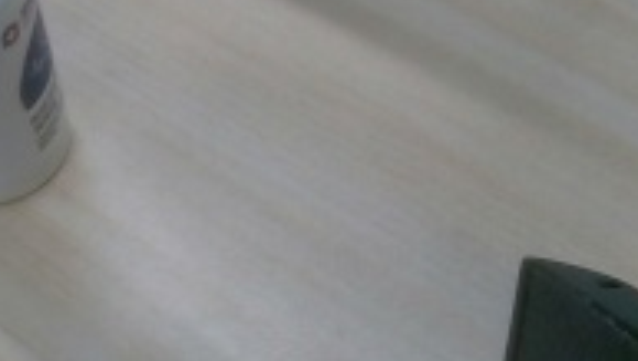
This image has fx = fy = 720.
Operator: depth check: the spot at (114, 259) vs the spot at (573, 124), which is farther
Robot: The spot at (573, 124), by depth.
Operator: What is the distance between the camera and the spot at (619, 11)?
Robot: About 178 mm.
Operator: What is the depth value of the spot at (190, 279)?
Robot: 130 mm.
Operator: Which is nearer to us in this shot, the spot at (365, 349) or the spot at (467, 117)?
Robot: Going with the spot at (365, 349).
